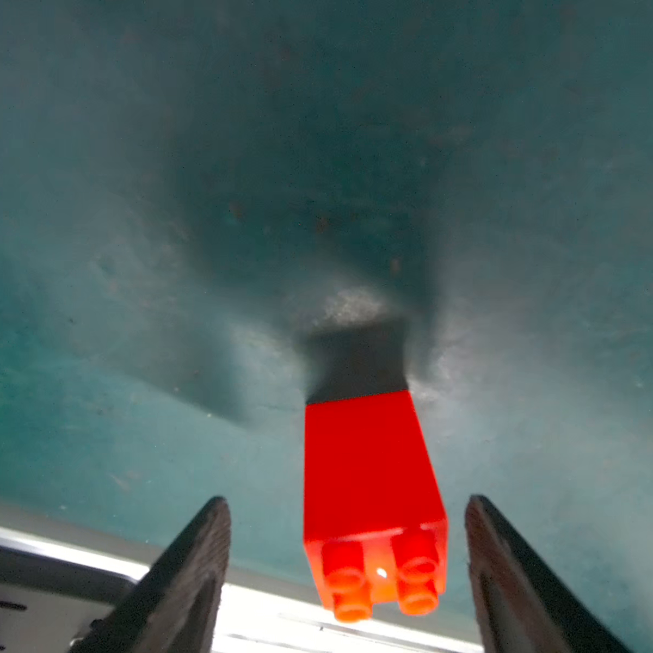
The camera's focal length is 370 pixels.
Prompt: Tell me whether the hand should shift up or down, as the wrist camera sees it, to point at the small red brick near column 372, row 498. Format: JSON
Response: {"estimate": "up"}

